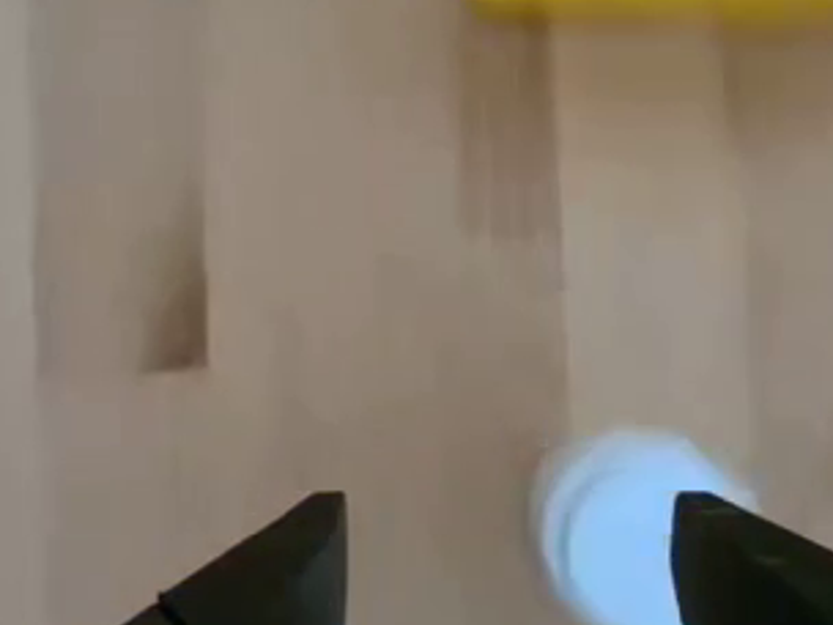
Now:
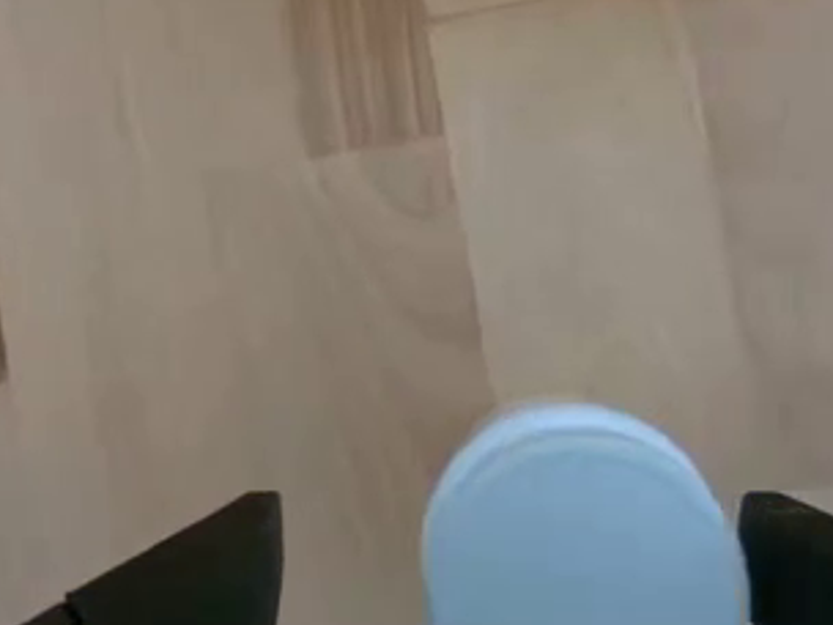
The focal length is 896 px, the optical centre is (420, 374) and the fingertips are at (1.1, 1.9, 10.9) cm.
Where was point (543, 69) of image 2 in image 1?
[637, 204]
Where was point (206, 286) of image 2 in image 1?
[371, 326]
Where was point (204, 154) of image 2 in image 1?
[381, 231]
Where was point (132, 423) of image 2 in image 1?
[301, 417]
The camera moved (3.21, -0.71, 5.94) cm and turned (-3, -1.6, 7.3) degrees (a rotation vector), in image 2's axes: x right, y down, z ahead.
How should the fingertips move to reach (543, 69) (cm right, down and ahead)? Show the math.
In image 1: (637, 204)
Lens distortion: small
Without the rotation = (637, 204) rotated by (3, 1.6, -7.3) degrees = (640, 125)
Shift in x = 640 - 543 = 97 px
Pixels from centre = 640 - 420 = 220 px
Depth = (focal length × move right - pixels from centre × move ahead) / shift = (896 × 3.21 - 220 × 5.94) / 97 = (2876.16 - 1306.8) / 97 = 1569.36 / 97 = 16.2 cm
Right of the camera = (x - centre x) × depth / focal length = (543 - 420) × 16.2 / 896 = 2.2 cm
Down from the camera = (y - centre y) × depth / focal length = (69 - 374) × 16.2 / 896 = -5.5 cm
From the fingertips = (right, down, depth) - fingertips = (2.2, -5.5, 16.2) - (1.1, 1.9, 10.9) = (1.1, -7.4, 5.3) cm
Between the fingers? no
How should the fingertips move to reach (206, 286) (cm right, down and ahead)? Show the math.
In image 1: (371, 326)
Lens distortion: small
Without the rotation = (371, 326) rotated by (3, 1.6, -7.3) degrees = (387, 284)
Shift in x = 387 - 206 = 181 px
Pixels from centre = 387 - 420 = -33 px
Depth = (focal length × move right - pixels from centre × move ahead) / shift = (896 × 3.21 - (-33) × 5.94) / 181 = (2876.16 - (-196.02)) / 181 = 3072.18 / 181 = 17.0 cm
Right of the camera = (x - centre x) × depth / focal length = (206 - 420) × 17.0 / 896 = -4.1 cm
Down from the camera = (y - centre y) × depth / focal length = (286 - 374) × 17.0 / 896 = -1.7 cm
From the fingertips = (right, down, depth) - fingertips = (-4.1, -1.7, 17.0) - (1.1, 1.9, 10.9) = (-5.2, -3.6, 6.1) cm
Between the fingers? no
